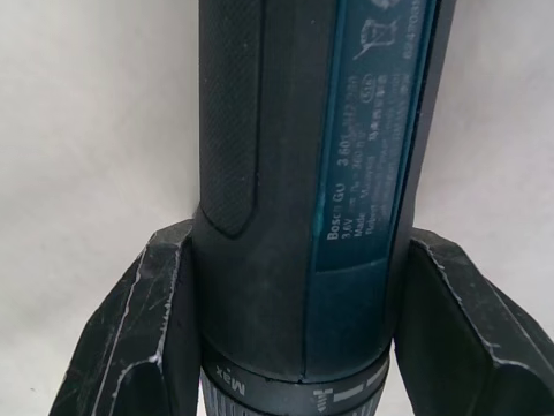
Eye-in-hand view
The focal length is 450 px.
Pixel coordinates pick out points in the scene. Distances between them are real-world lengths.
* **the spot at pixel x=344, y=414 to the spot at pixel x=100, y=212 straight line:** 0.065 m
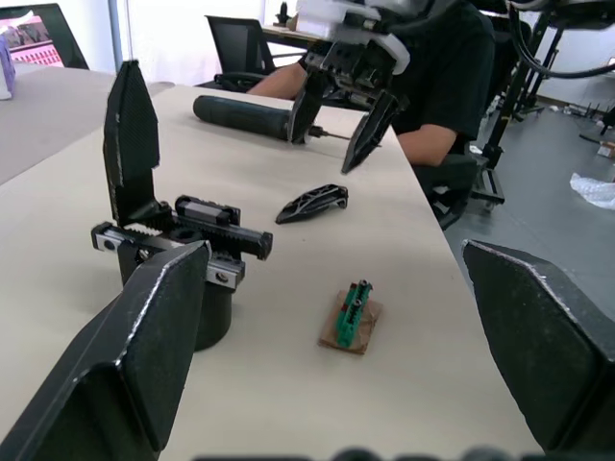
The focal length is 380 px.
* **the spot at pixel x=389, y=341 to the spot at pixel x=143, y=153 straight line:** 0.171 m
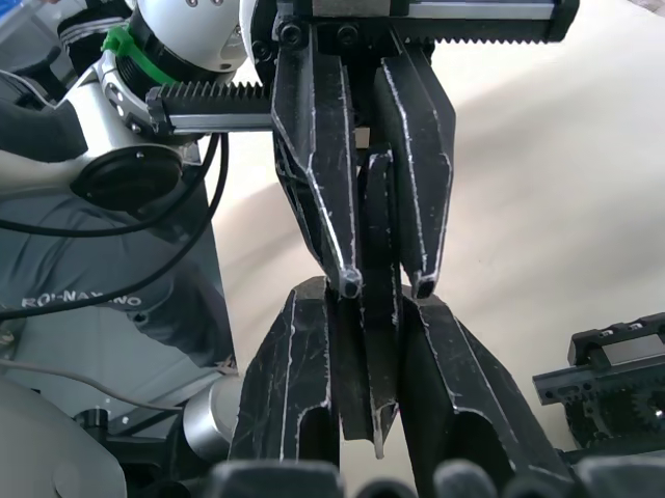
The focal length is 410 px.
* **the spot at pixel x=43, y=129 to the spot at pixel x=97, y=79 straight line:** 0.044 m
